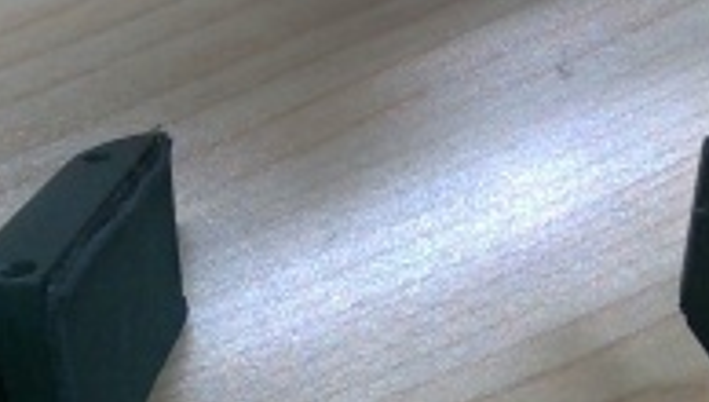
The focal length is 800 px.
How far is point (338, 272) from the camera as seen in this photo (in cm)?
11.3

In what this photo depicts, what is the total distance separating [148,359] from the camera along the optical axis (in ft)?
0.28

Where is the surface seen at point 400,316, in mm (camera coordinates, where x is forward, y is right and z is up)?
(112, 7, -16)

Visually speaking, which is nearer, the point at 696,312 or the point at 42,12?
the point at 696,312

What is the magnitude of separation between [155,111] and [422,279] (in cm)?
4.7

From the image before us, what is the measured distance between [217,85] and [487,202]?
45 millimetres

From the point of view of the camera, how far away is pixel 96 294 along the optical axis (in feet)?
0.24

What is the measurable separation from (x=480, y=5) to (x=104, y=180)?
0.08 meters

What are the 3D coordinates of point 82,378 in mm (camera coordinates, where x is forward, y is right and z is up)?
(71, -24, -16)

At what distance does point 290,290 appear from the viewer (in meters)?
0.11

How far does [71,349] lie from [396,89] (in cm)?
7.3

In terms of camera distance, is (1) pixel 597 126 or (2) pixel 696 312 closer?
(2) pixel 696 312

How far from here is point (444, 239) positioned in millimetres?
117

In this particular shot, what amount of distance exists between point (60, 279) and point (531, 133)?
82 millimetres

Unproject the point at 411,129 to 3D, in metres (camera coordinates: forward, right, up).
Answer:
(0.124, 0.009, 0.011)

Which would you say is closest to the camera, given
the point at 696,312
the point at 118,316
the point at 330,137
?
the point at 118,316

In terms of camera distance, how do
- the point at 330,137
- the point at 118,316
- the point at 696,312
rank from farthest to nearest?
the point at 330,137 → the point at 696,312 → the point at 118,316

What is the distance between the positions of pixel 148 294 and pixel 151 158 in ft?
0.05

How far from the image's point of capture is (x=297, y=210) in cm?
11.6

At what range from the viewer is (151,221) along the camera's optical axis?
3.37 inches

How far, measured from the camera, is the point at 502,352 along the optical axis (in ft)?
0.37

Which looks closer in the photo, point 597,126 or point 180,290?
point 180,290

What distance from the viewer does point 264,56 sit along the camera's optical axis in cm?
12.6
